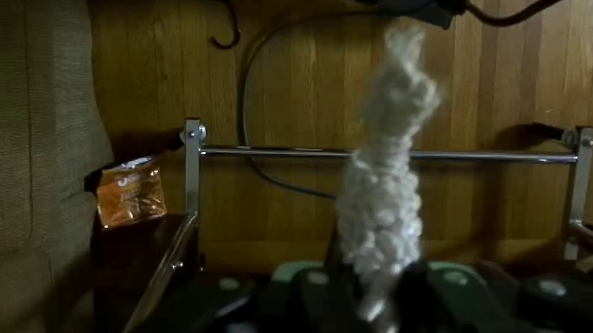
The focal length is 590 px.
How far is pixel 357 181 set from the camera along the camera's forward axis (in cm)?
15.2

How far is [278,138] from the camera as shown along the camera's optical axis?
116.9 centimetres

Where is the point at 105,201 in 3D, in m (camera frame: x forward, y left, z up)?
(1.092, 0.364, -0.066)

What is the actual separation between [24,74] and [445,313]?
27.80 inches

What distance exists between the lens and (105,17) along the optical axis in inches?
43.73

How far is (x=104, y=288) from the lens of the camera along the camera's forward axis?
1.09m

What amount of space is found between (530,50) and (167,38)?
689 mm

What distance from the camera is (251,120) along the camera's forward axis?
45.70 inches

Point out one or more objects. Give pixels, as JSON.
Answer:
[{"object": "white twisted-cord rope", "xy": [381, 209]}]

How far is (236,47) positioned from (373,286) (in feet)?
3.38

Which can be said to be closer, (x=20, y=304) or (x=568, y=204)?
(x=20, y=304)

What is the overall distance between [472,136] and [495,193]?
0.416 feet

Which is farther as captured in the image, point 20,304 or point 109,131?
point 109,131

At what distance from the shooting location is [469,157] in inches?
43.88

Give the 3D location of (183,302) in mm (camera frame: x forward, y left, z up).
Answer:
(115, 23, -27)

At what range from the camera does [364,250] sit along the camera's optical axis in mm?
147

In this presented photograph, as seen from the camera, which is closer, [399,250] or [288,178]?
[399,250]

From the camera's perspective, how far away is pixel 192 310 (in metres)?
0.11
